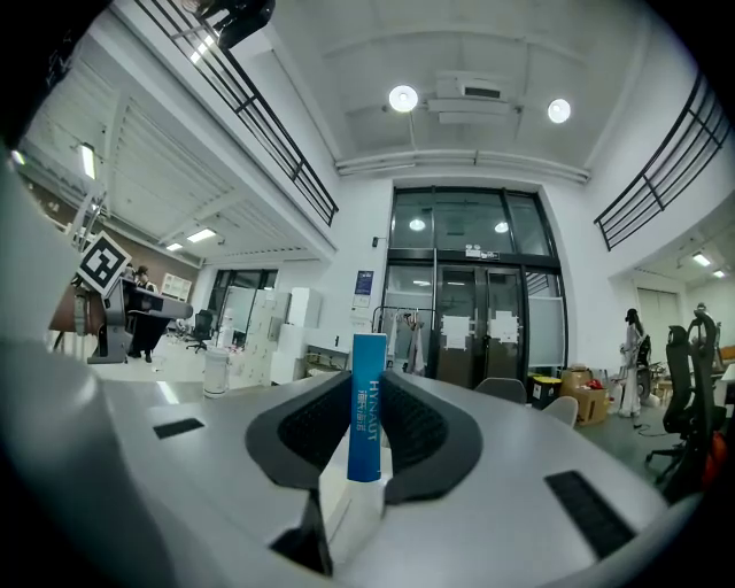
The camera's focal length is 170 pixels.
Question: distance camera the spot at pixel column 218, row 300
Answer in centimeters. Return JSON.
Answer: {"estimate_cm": 445.2}

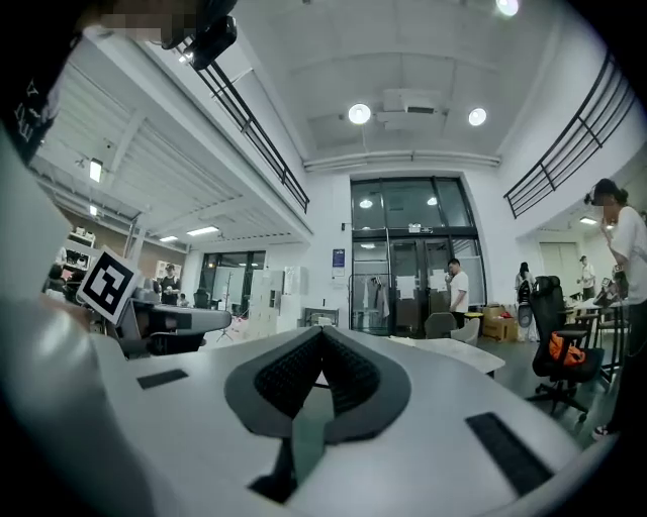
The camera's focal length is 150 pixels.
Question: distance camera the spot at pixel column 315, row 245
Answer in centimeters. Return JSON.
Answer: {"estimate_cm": 381.2}

